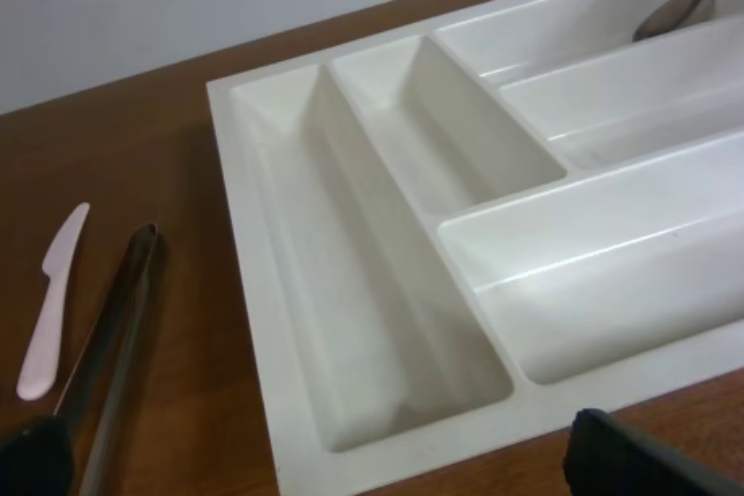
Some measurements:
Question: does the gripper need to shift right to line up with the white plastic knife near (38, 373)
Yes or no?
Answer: no

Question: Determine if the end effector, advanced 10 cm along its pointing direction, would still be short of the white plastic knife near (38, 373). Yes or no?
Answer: yes

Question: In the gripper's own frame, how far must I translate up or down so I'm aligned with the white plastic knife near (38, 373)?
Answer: 11.6 cm down

